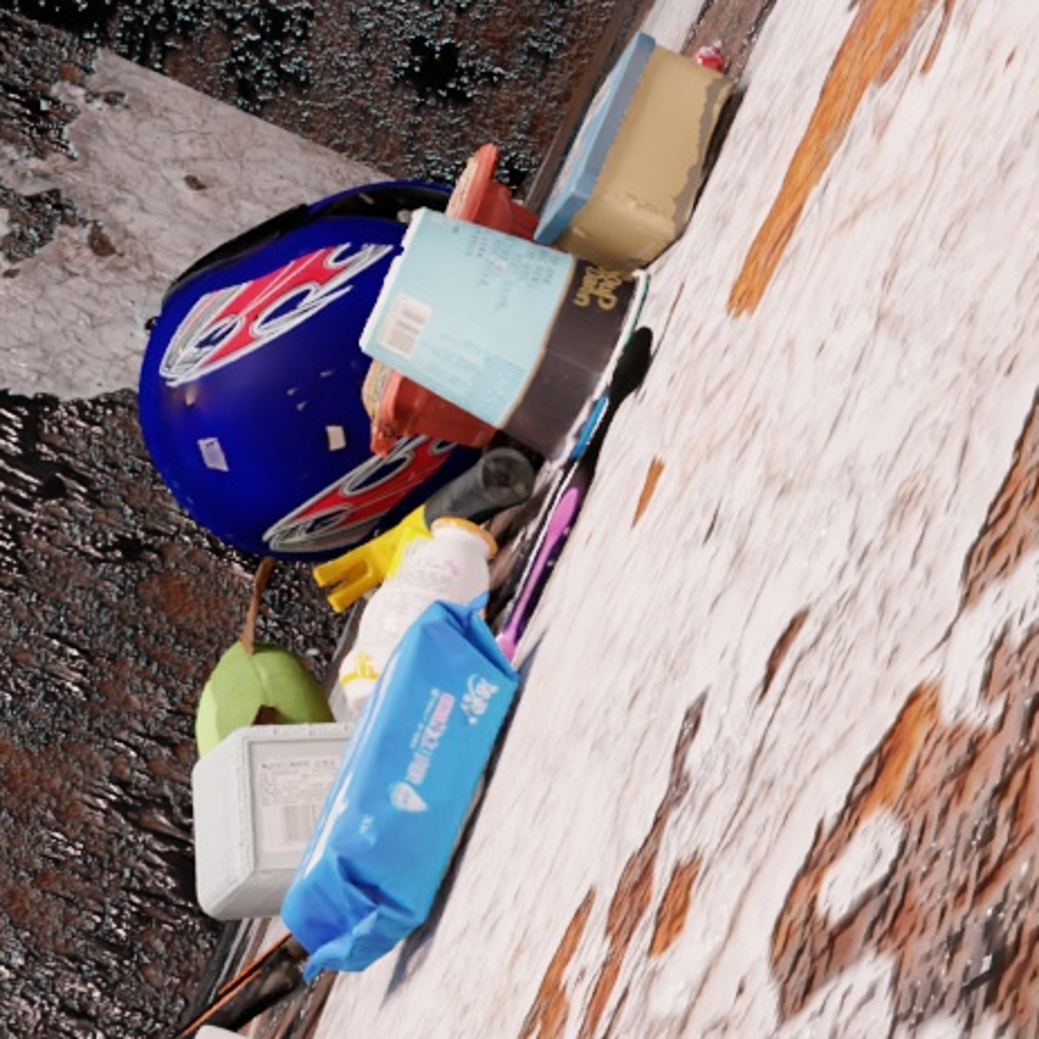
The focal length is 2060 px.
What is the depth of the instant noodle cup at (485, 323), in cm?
103.7
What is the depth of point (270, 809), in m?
1.008
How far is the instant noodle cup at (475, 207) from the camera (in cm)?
117.4
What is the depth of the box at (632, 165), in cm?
102.4
